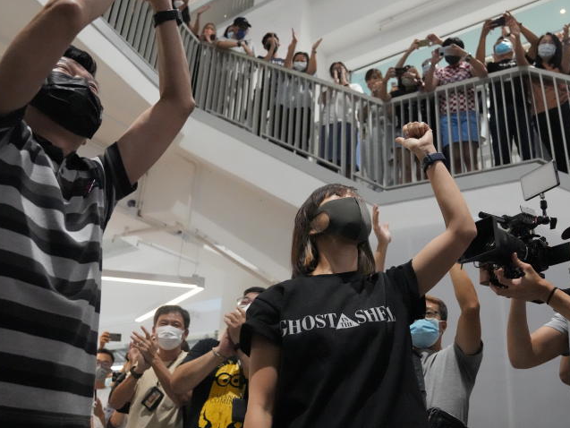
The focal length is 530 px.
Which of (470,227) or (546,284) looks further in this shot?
(546,284)

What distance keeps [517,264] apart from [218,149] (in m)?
4.63

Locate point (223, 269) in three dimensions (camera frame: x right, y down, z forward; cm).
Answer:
(-114, 104, 990)

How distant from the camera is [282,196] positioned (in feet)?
18.7

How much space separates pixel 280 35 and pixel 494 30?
438 centimetres

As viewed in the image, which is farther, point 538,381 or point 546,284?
point 538,381

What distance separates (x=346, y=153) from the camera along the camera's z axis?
5816 millimetres

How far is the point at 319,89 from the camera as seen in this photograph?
6.40 metres

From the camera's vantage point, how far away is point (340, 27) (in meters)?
10.5

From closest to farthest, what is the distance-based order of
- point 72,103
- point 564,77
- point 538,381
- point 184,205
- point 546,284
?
point 72,103, point 546,284, point 538,381, point 564,77, point 184,205

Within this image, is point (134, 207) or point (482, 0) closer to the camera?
point (134, 207)

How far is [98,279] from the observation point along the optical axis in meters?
1.26

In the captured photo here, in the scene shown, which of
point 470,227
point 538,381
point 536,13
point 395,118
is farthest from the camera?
point 536,13

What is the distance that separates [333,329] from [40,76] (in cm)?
93

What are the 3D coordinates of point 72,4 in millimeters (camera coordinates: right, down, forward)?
(-429, -425, 1090)

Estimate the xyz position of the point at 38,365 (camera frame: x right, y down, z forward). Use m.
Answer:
(-0.47, 0.29, 1.04)

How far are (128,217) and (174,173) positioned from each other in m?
0.87

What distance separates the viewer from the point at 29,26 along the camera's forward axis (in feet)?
3.56

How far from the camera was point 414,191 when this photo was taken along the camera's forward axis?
5170 millimetres

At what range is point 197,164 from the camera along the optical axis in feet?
22.8

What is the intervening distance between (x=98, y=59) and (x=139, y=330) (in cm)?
627

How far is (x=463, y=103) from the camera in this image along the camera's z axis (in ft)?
17.4

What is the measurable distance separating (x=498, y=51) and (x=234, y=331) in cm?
452
